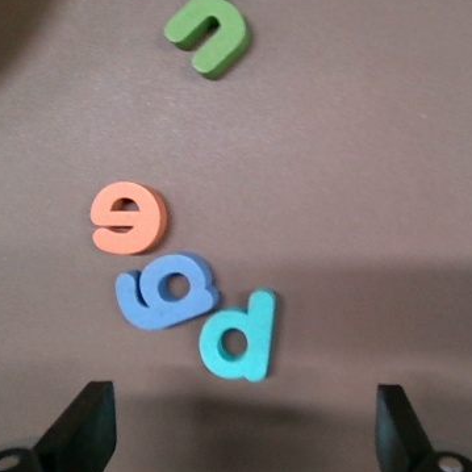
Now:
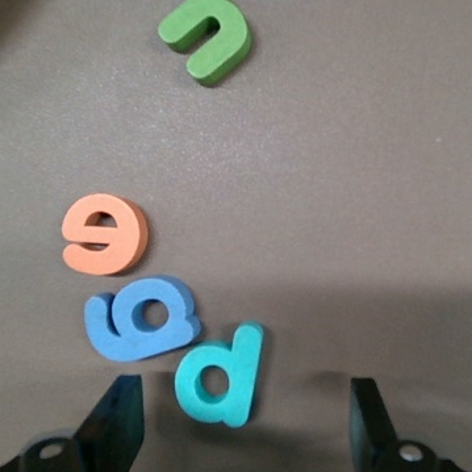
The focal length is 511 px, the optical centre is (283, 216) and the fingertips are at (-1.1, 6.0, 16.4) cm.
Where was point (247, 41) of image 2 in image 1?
[246, 36]
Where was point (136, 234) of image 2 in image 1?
[156, 216]
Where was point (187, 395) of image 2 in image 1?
[210, 355]
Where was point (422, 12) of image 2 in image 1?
out of view
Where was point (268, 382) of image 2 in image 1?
[282, 340]
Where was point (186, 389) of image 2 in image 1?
[209, 351]
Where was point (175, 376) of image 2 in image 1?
[199, 340]
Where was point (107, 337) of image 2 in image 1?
[137, 308]
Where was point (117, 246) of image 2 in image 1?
[140, 228]
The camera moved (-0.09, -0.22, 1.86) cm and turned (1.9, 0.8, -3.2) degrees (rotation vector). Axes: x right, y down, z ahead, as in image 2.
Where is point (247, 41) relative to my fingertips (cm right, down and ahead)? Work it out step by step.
Match in image 1: (246, 36)
Lens distortion: small
With the camera's turn undone = (246, 36) rotated by (-1.9, -0.8, 3.2) degrees = (249, 53)
Shift in y = 53 - 41 = 12 px
Pixels from centre = 53 - 216 = -163 px
Depth = (focal length × move down - pixels from centre × move ahead) / shift = (511 × (-0.22) - (-163) × 1.86) / 12 = (-112.42 - (-303.18)) / 12 = 190.76 / 12 = 15.9 cm
Right of the camera = (x - centre x) × depth / focal length = (247 - 283) × 15.9 / 511 = -1.1 cm
Down from the camera = (y - centre y) × depth / focal length = (41 - 216) × 15.9 / 511 = -5.4 cm
Offset = (right, down, depth) - fingertips = (-1.1, -5.4, 15.9) - (-1.1, 6.0, 16.4) = (0.0, -11.4, -0.5) cm
Is that point where the fingertips would close? no
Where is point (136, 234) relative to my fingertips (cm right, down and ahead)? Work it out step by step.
Match in image 1: (156, 216)
Lens distortion: small, but the shift is too small to rely on once the turn is undone
Depth by eye ≈ 15.7 cm
Right of the camera = (x - centre x) × depth / focal length = (136 - 283) × 15.7 / 511 = -4.5 cm
Down from the camera = (y - centre y) × depth / focal length = (234 - 216) × 15.7 / 511 = 0.6 cm
Offset = (right, down, depth) - fingertips = (-4.5, 0.6, 15.7) - (-1.1, 6.0, 16.4) = (-3.4, -5.4, -0.7) cm
Is that point where the fingertips would close? no
